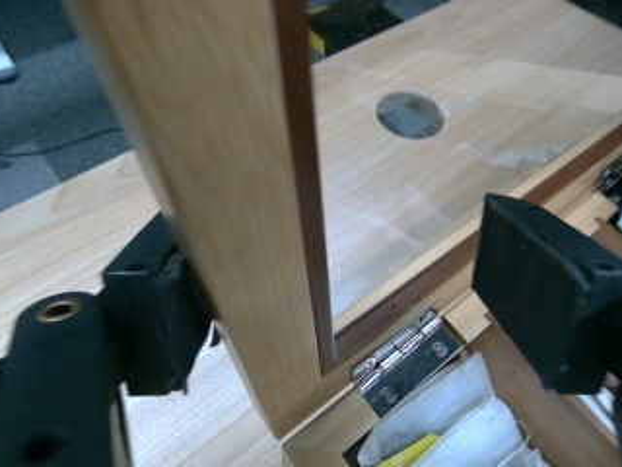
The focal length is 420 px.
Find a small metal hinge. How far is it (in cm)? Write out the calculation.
Location: (426, 345)
Edge pixels: (388, 339), (422, 381)
Size in the image = √((422 − 388)² + (381 − 339)²) = 54 px
Real size ≈ 1.7 cm
Distance from the camera = focal length × real size / size in the image = 420 × 1.7 / 54 = 13.2 cm
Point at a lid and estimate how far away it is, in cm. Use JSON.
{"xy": [498, 96], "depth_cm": 32.7}
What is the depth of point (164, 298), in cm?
7.2
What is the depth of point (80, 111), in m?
1.205
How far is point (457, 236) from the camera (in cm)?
13.9
